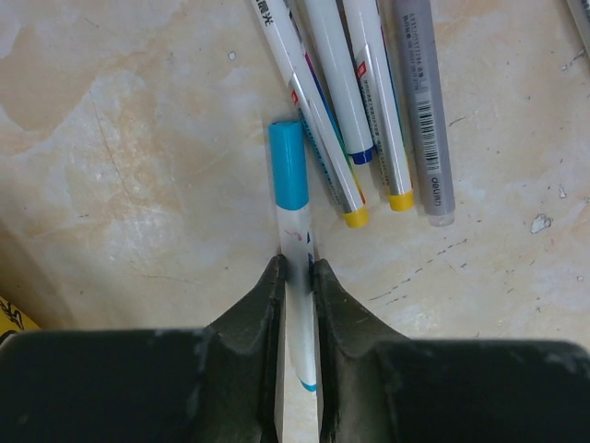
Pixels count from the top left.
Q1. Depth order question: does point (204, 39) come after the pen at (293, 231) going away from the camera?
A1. nope

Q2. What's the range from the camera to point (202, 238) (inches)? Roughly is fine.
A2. 6 in

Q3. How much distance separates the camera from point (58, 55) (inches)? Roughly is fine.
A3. 5 in

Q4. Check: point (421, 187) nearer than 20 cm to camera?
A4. yep

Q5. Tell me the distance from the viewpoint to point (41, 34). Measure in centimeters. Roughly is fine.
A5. 11 cm

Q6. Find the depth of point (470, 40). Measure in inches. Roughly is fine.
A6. 5 in

